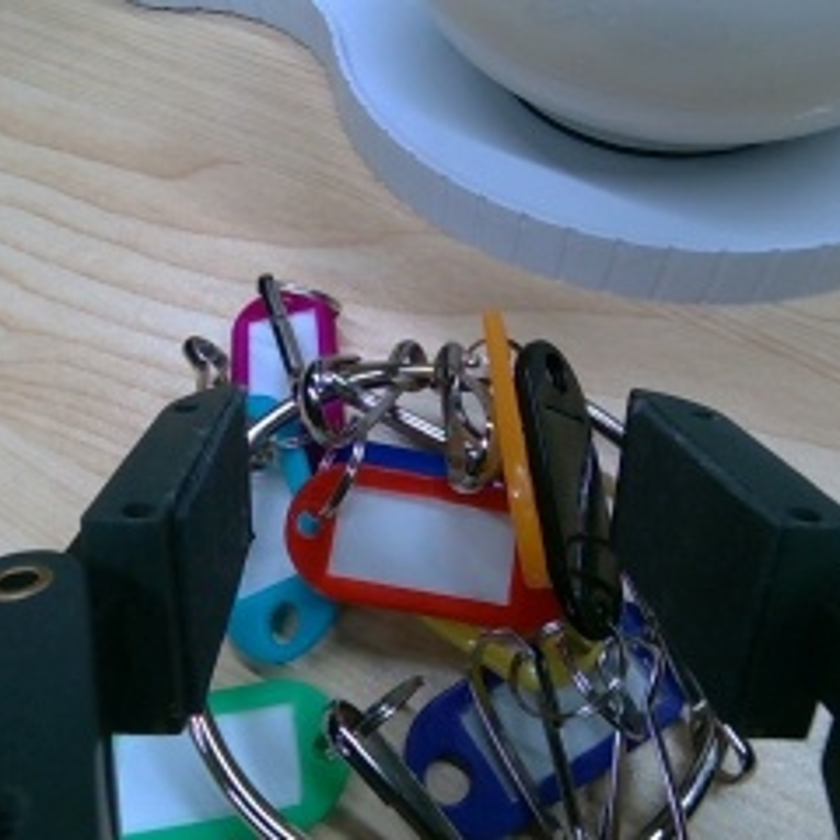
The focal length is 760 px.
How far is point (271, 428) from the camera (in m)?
0.130
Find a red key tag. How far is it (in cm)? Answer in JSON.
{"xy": [414, 551], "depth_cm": 11.7}
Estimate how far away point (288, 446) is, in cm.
12.9
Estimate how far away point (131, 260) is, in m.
0.173
